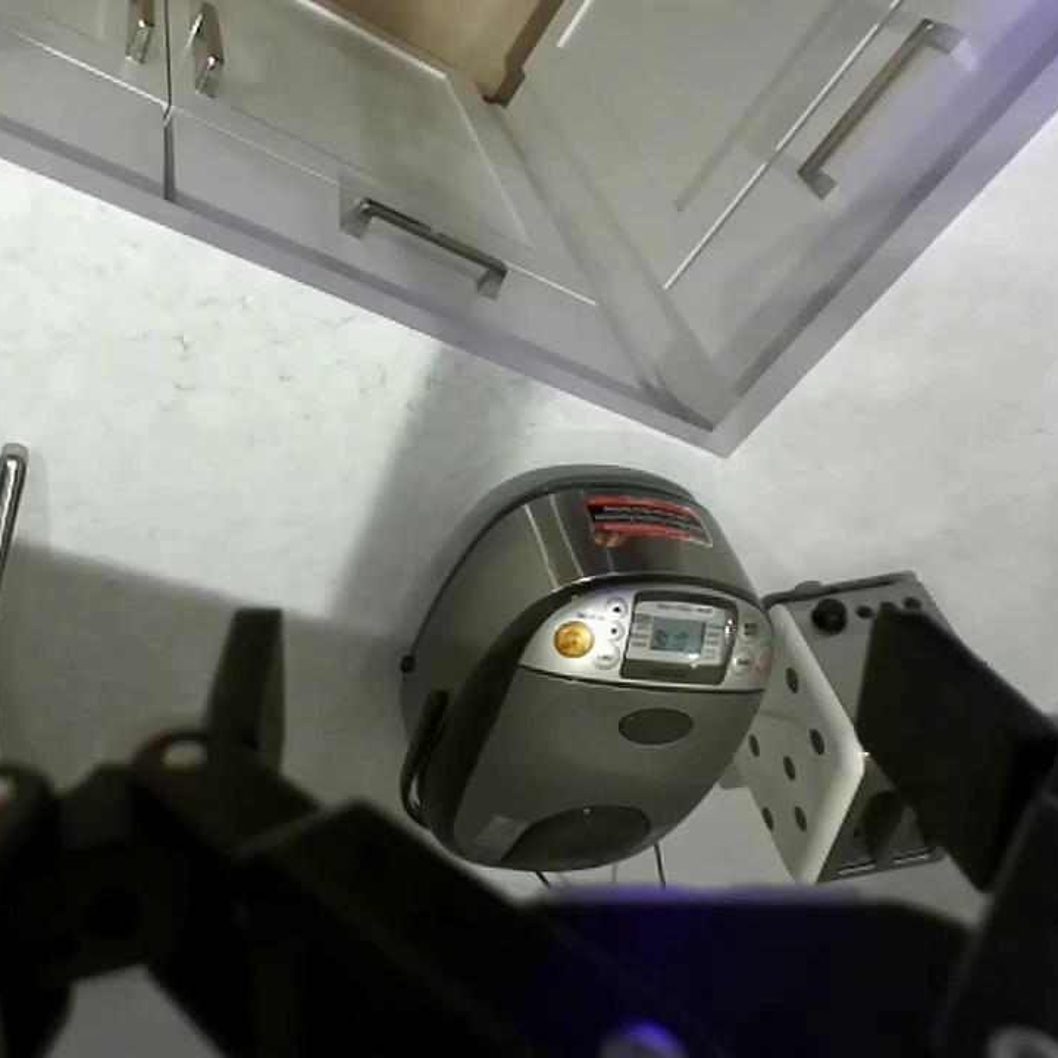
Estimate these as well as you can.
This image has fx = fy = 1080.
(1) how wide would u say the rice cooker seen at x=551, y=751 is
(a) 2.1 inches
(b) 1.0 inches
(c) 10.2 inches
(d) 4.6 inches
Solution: (c)
